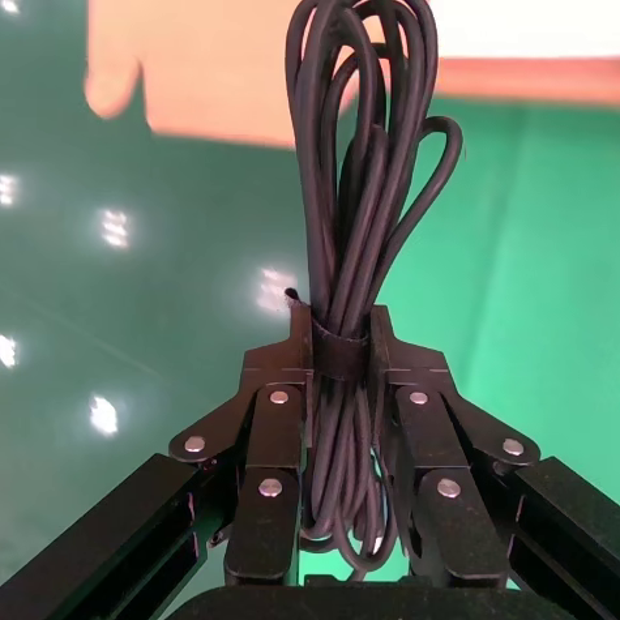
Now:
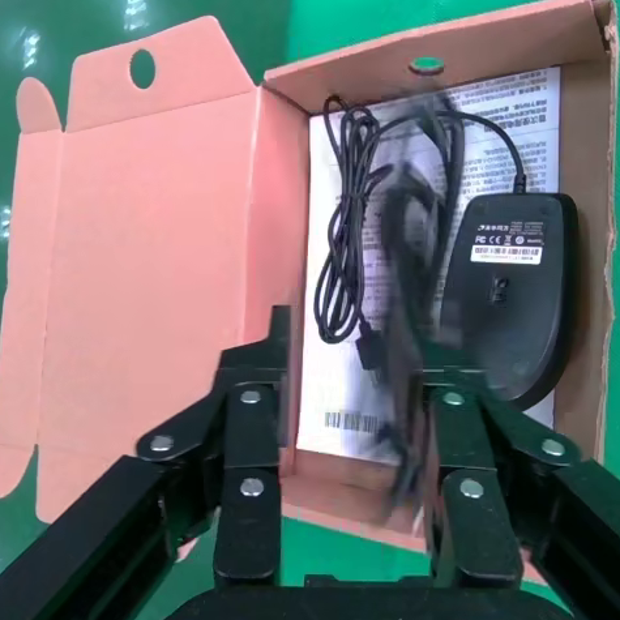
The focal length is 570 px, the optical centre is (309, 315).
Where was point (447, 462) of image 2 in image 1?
on the gripper
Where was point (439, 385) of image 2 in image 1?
on the gripper
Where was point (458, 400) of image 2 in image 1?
on the gripper
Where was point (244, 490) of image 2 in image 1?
on the gripper
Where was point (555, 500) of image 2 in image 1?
on the gripper
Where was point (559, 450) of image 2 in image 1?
on the gripper
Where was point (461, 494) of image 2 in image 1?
on the gripper
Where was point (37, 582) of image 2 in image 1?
on the gripper
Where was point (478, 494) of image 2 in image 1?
on the gripper
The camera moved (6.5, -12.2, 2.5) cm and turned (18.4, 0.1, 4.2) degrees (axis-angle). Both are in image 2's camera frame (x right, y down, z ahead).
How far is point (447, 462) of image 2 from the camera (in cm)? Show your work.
Same point in image 1: it moves with the camera, so can't triangulate
Depth ~ 10.2 cm
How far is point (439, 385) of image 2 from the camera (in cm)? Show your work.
Same point in image 1: it moves with the camera, so can't triangulate
Depth ~ 12.7 cm
